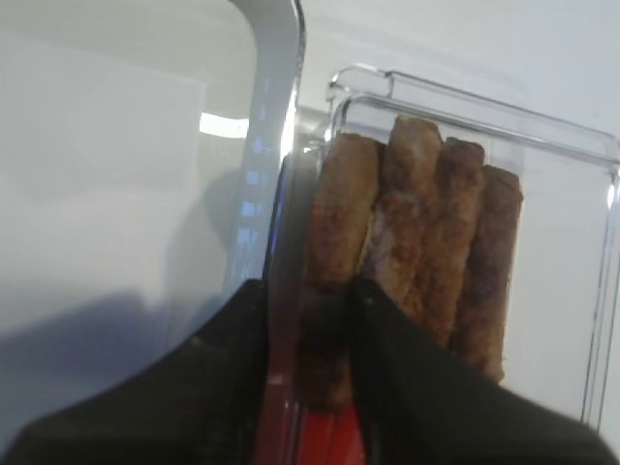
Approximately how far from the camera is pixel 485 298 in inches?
5.58

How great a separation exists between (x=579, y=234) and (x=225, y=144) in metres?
0.20

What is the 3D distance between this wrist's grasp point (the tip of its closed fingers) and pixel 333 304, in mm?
8

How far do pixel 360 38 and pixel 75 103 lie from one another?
0.382ft

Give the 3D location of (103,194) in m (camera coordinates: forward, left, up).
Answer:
(0.167, 0.073, 0.008)

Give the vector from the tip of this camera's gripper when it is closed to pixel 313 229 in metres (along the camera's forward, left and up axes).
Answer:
(-0.003, -0.001, 0.022)

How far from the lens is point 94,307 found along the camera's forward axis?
0.17 m

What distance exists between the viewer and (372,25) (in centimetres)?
20.6

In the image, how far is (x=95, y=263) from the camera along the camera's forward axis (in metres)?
0.17

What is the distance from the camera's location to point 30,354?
159 millimetres

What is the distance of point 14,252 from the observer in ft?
0.52

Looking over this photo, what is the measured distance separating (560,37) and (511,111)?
2.07 inches

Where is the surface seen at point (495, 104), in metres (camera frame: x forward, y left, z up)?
(0.232, -0.089, 0.055)

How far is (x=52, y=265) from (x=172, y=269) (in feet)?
0.13

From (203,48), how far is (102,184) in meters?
0.06

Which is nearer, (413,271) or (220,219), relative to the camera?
(413,271)

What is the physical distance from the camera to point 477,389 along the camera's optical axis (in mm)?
69

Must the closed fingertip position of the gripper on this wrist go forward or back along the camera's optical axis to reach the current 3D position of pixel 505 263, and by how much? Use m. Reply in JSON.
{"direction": "forward", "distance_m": 0.022}

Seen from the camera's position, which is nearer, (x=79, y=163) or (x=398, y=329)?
(x=398, y=329)

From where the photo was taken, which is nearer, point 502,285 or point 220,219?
point 502,285

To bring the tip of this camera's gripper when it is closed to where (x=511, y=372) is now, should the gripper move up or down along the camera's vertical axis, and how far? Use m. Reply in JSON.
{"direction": "down", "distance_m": 0.053}

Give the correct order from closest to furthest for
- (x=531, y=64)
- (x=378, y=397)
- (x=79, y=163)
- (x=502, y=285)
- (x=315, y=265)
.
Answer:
(x=378, y=397) < (x=315, y=265) < (x=502, y=285) < (x=79, y=163) < (x=531, y=64)

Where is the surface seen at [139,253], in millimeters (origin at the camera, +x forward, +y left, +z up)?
(171, 63, -13)

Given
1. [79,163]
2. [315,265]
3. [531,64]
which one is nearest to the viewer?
[315,265]

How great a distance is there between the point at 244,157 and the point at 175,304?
2.42 inches

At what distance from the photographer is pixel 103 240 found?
0.17 metres

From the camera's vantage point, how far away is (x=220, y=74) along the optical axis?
0.18 m
